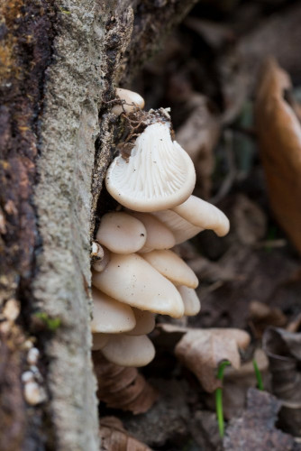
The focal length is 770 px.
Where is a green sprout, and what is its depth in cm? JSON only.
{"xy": [220, 398], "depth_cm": 35.9}
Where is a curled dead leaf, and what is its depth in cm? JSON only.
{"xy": [208, 351], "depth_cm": 36.9}
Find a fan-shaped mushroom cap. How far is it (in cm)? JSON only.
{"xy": [139, 285], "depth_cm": 29.9}
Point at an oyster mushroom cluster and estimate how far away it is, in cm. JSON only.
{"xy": [146, 245], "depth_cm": 31.4}
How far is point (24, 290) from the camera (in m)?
0.26
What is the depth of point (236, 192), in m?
0.53
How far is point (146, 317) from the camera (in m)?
0.32
